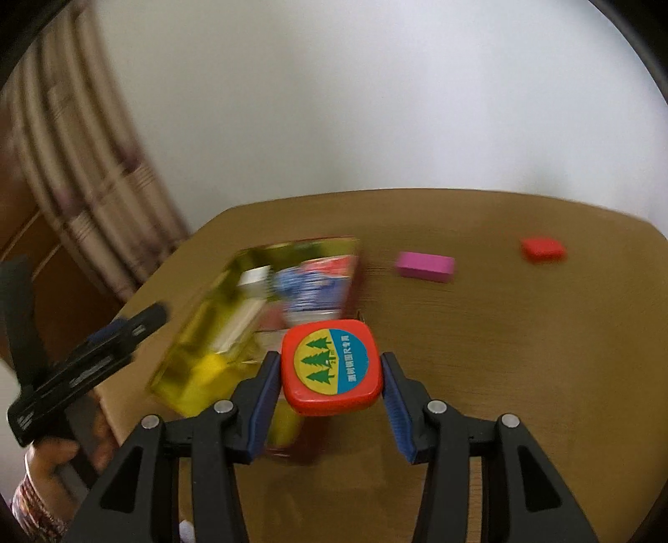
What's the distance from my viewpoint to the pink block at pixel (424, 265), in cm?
The pink block at pixel (424, 265) sits about 30.0 cm away.

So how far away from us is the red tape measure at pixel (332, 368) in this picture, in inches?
It's about 4.2 in away.

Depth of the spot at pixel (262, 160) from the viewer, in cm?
It's 60.6 cm away.

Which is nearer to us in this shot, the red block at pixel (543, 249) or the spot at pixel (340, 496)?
It's the spot at pixel (340, 496).

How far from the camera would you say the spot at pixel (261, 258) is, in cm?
Close to 38.1 cm.

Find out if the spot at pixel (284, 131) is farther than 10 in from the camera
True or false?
True.

